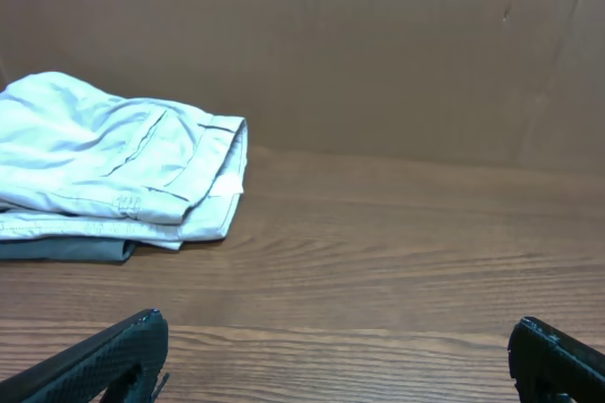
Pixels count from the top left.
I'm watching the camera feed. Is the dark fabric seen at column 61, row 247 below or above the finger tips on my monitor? Above.
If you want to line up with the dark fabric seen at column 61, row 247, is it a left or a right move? Left.
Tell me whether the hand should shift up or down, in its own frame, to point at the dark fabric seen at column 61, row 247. Down.
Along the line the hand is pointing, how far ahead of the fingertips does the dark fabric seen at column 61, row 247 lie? 206 millimetres.
